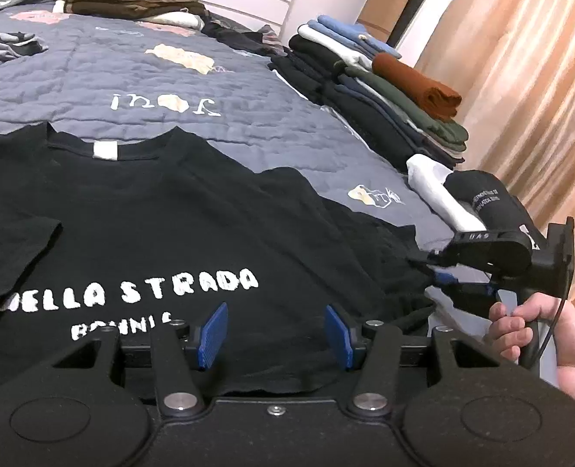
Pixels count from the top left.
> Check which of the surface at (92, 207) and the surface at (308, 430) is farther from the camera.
the surface at (92, 207)
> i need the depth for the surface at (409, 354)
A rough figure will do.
9 centimeters
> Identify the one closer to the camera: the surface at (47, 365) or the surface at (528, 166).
the surface at (47, 365)
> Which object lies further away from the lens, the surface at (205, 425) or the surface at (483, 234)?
the surface at (483, 234)
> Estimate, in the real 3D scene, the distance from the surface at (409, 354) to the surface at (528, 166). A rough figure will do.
153 centimeters
